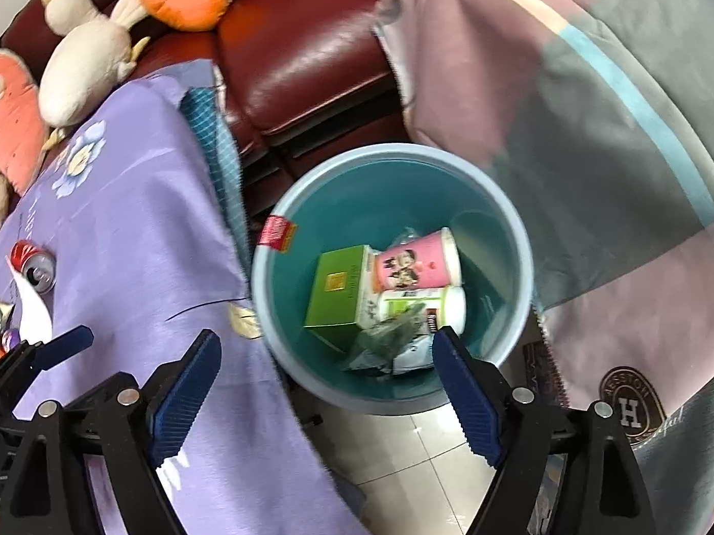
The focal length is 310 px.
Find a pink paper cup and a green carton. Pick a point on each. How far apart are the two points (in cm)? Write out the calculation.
Pink paper cup: pixel (416, 266), depth: about 33.0 cm
Green carton: pixel (337, 289), depth: about 32.6 cm
Offset in the image plane: about 8.9 cm
Depth offset = 33.0 - 32.6 = 0.4 cm
Total distance = sqrt(offset in the image plane^2 + depth offset^2) = sqrt(8.9^2 + 0.4^2) = 8.9 cm
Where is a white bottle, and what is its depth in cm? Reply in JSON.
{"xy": [431, 303], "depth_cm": 29.9}
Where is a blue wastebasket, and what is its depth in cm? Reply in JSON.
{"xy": [511, 238], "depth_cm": 22.6}
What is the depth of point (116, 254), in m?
0.25
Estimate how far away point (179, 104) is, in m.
0.35
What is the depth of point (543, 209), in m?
0.23
